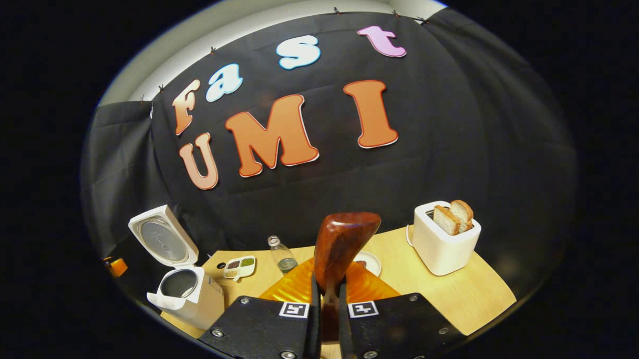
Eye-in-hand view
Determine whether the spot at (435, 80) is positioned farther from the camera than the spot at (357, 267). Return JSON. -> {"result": true}
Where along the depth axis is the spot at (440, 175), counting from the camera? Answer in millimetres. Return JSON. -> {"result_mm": 590}
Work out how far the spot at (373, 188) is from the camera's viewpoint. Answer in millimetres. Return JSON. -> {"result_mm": 647}
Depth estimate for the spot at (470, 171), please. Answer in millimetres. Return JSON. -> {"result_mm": 553}
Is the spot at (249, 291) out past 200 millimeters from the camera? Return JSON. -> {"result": true}
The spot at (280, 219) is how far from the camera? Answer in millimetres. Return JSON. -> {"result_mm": 751}
